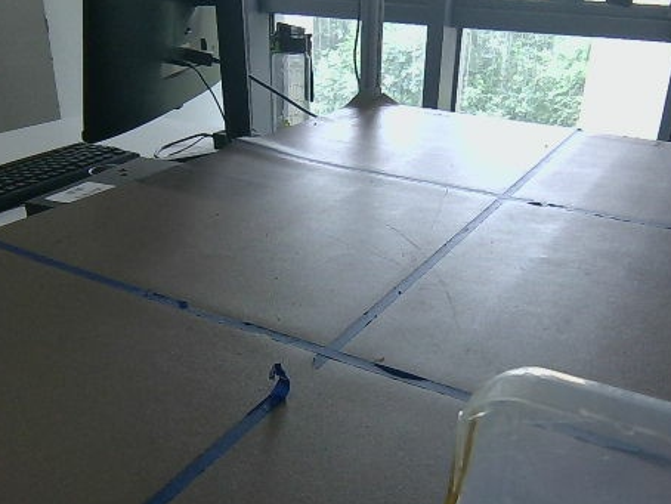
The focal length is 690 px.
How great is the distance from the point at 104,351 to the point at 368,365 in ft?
0.614

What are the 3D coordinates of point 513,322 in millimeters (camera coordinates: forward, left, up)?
(534, -140, -56)

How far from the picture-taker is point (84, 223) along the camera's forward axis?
2.345ft

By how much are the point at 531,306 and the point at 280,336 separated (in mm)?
209

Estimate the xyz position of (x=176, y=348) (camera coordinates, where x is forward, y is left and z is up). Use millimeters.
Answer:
(495, 114, -69)

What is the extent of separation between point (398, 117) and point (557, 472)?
1.007 metres

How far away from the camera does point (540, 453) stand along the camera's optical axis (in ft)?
0.760

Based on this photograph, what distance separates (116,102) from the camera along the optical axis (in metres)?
0.889

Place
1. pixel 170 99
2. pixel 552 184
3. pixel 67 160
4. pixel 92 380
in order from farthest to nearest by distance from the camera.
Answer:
1. pixel 67 160
2. pixel 170 99
3. pixel 552 184
4. pixel 92 380

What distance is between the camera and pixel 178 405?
431mm

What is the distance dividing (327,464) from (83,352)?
0.688 feet

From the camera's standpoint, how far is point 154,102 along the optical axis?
997 mm

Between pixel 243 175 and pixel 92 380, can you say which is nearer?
pixel 92 380

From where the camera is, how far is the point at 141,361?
0.478 meters

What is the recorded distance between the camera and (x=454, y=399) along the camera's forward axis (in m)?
0.440

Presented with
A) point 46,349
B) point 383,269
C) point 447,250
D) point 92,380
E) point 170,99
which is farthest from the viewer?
point 170,99

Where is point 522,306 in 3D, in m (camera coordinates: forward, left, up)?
(0.560, -0.154, -0.045)

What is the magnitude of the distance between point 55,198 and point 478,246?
52.7cm

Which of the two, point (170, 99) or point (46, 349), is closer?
point (46, 349)

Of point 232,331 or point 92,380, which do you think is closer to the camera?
point 92,380

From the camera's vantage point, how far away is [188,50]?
3.524 feet

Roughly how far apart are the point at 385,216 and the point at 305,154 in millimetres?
257

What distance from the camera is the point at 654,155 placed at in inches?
39.25
